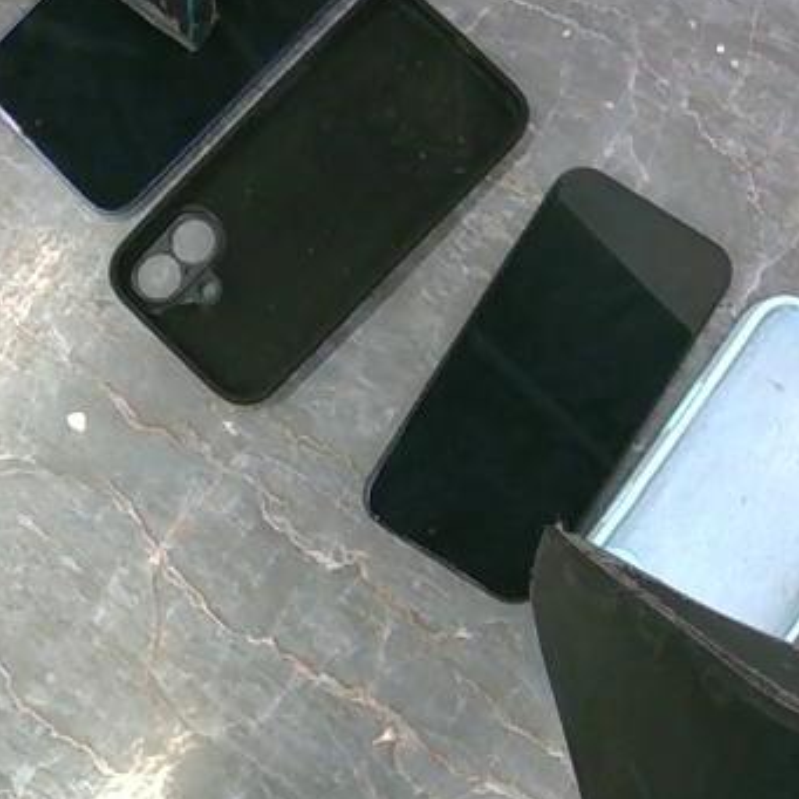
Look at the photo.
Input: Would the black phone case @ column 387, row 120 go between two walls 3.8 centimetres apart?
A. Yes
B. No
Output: B. No
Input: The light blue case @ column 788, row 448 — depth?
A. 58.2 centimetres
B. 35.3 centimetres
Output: B. 35.3 centimetres
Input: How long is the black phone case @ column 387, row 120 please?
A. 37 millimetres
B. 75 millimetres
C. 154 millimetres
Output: C. 154 millimetres
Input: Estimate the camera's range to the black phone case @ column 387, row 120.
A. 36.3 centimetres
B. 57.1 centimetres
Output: A. 36.3 centimetres
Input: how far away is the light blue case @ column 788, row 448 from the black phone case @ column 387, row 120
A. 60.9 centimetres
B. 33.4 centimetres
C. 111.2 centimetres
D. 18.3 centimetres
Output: D. 18.3 centimetres
